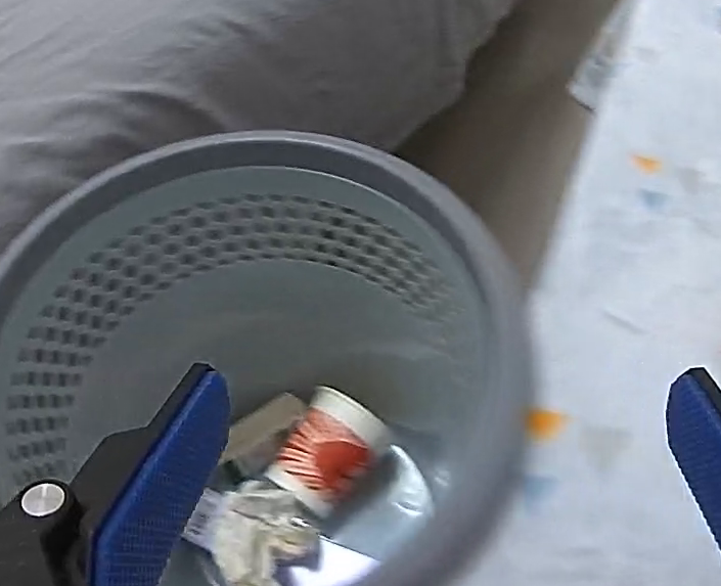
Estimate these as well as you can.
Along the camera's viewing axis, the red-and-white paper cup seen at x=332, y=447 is 437 mm out.
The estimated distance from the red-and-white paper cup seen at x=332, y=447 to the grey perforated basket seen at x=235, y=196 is 189 mm.
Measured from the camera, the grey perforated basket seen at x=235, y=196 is 358 mm away.
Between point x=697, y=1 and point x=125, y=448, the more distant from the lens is point x=697, y=1.
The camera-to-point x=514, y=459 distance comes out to 223 mm.
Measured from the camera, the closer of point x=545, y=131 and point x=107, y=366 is point x=107, y=366.
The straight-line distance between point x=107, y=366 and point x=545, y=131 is 935 mm.
